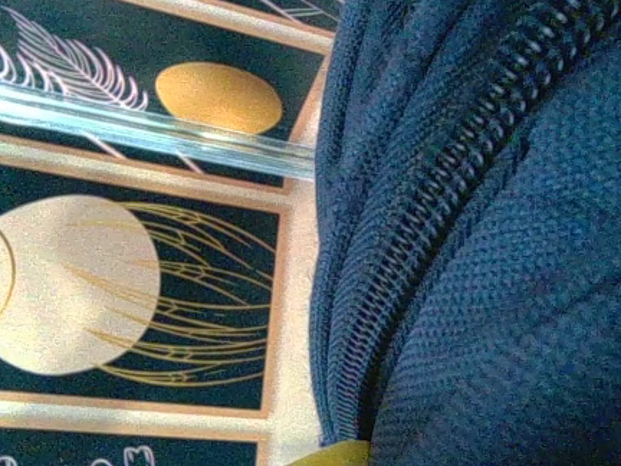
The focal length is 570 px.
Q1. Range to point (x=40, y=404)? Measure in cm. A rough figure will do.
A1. 73 cm.

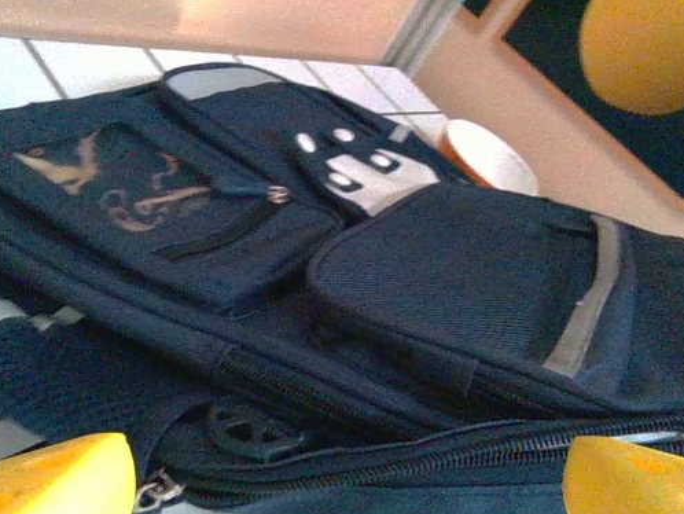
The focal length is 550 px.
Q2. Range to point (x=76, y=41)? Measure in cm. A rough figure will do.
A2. 47 cm.

